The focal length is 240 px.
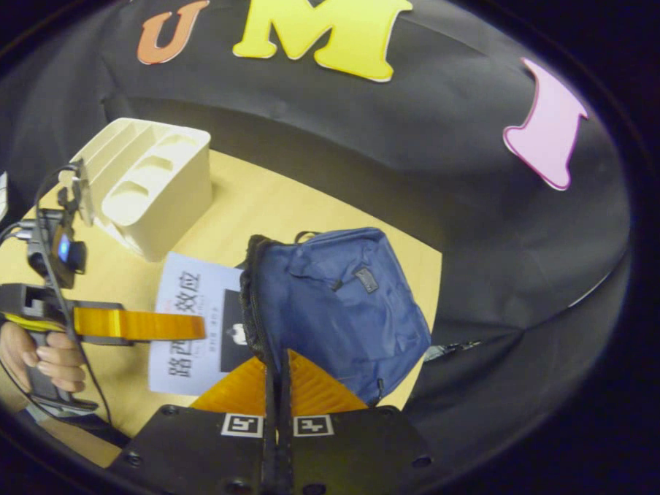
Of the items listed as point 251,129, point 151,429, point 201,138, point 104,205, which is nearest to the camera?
point 151,429

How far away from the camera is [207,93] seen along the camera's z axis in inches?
16.43

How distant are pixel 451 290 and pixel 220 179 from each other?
678 mm

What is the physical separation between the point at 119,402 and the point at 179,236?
40.0 cm

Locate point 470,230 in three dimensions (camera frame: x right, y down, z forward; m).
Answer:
(0.306, -0.048, 0.454)

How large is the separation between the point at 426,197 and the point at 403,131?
0.516 ft

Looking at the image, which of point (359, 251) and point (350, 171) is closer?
point (359, 251)

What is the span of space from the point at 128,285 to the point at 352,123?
0.543 metres

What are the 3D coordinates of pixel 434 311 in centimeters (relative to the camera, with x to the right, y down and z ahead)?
(24.0, 15.0, 48.6)

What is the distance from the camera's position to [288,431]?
0.192ft

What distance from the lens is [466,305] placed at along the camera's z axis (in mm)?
570

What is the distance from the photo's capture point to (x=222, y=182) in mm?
533

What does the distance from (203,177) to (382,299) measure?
1.285ft

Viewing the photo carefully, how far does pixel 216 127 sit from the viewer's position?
0.505m

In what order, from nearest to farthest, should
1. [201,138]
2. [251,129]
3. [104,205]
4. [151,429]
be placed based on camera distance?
[151,429], [104,205], [201,138], [251,129]

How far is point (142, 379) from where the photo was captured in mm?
250

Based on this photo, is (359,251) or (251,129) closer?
(359,251)

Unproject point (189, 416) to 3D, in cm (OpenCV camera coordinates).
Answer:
(-4.6, 6.9, 5.4)

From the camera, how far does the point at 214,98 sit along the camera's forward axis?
42.2cm

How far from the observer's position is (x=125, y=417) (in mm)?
192

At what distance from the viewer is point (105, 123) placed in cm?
41.0

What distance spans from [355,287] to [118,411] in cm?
49.8

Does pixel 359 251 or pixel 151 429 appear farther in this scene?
pixel 359 251
